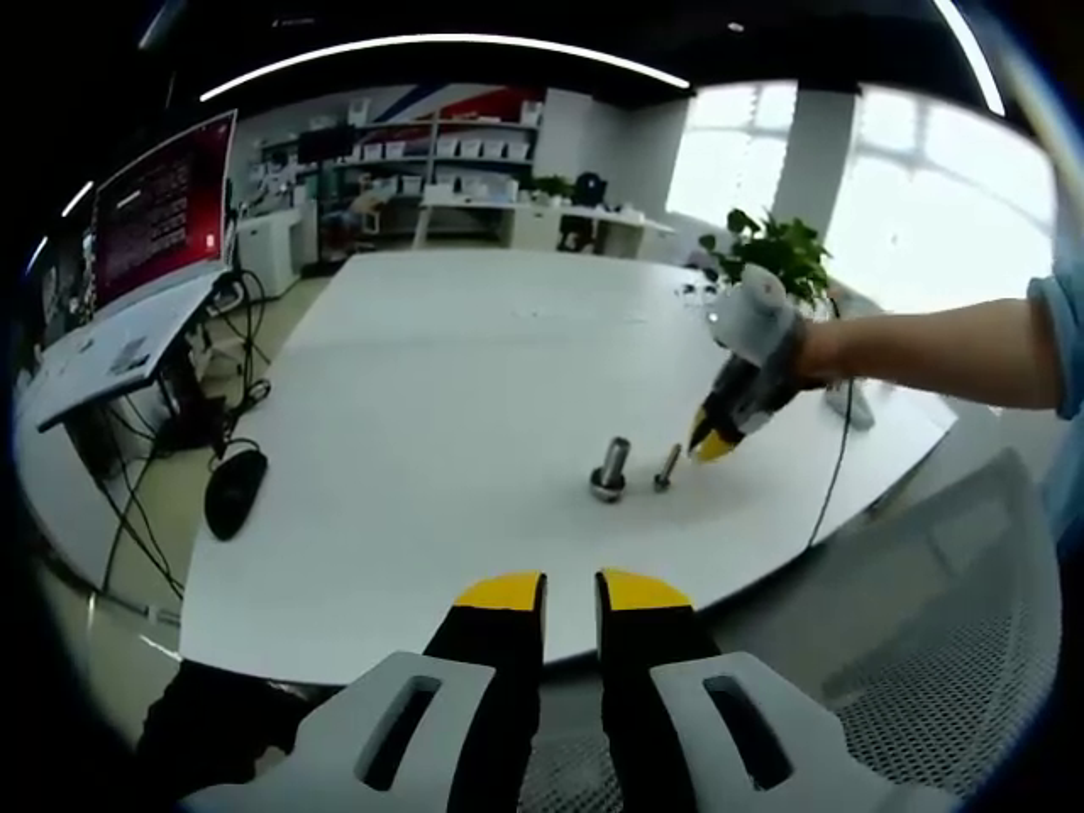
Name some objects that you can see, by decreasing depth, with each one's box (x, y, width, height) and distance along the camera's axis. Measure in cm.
- white storage bin: [483, 139, 23, 20]; 393.3 cm
- white storage bin: [437, 136, 22, 22]; 371.5 cm
- white storage bin: [520, 102, 24, 25]; 366.0 cm
- green potted plant: [523, 174, 51, 24]; 291.8 cm
- white cabinet: [508, 208, 53, 43]; 279.0 cm
- green potted plant: [698, 208, 132, 99]; 76.2 cm
- large metal bolt: [589, 437, 41, 66]; 34.7 cm

